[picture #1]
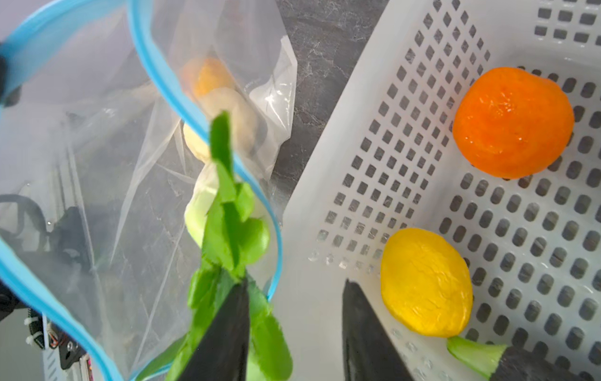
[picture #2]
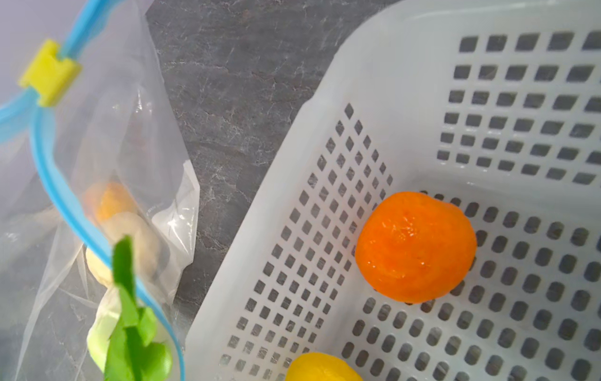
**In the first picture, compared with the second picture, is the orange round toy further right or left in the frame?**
right

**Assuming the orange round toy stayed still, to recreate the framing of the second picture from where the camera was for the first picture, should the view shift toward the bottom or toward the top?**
toward the top

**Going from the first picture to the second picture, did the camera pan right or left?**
right

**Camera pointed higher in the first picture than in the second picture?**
no

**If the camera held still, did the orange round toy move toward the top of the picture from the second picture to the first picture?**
yes

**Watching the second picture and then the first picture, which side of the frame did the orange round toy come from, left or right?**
left

